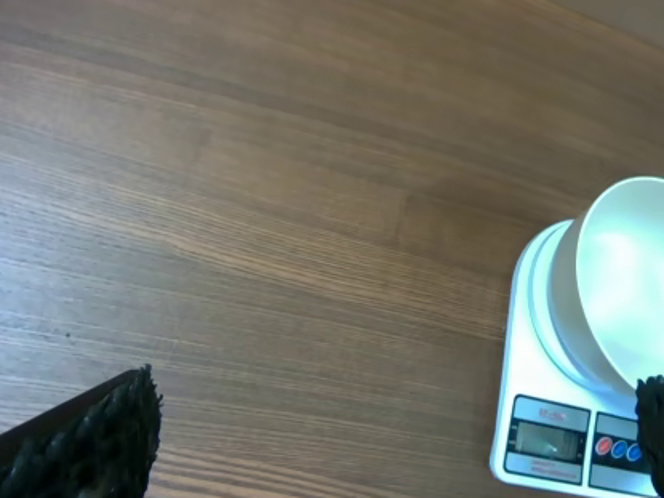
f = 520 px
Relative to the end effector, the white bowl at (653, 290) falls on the right.
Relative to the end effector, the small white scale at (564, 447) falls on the right.
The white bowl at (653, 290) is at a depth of 43.1 cm.
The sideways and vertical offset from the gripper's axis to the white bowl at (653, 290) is 20.3 cm right and 17.1 cm down.
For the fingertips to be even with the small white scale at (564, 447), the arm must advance 20.2 cm.
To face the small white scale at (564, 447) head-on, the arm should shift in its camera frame down.
